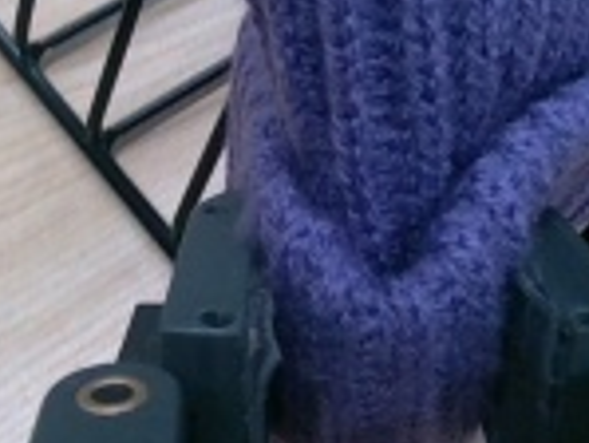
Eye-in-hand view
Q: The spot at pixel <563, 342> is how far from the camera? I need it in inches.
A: Depth: 2.9 in.
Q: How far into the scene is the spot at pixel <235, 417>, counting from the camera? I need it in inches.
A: The depth is 2.9 in.
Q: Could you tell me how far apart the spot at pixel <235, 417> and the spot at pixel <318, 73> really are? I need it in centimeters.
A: approx 3.2 cm
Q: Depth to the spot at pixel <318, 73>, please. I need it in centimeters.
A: Looks like 8.0 cm.
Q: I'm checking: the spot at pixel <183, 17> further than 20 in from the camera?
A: no
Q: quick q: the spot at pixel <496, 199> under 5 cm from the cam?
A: no
